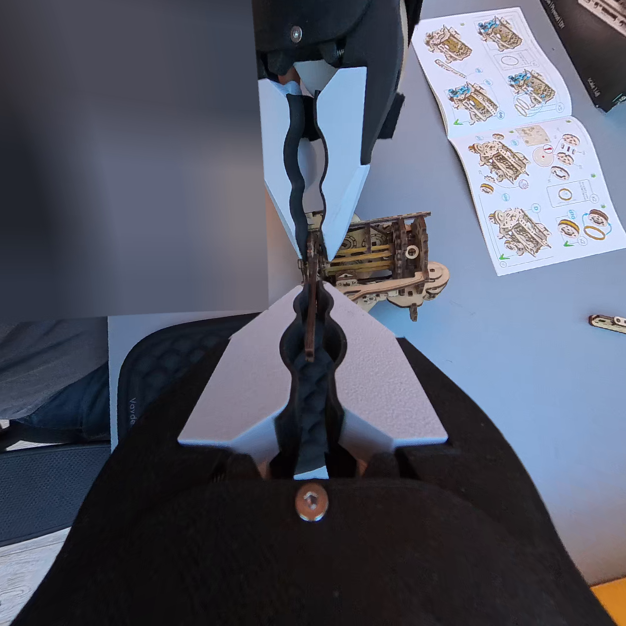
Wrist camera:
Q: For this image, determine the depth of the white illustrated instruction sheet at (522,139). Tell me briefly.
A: About 0.279m from the camera.
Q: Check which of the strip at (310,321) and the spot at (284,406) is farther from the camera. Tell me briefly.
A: the strip at (310,321)
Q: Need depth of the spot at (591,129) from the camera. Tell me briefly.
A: Maybe 0.290m.
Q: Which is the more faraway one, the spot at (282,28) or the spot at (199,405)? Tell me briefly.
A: My answer is the spot at (282,28).
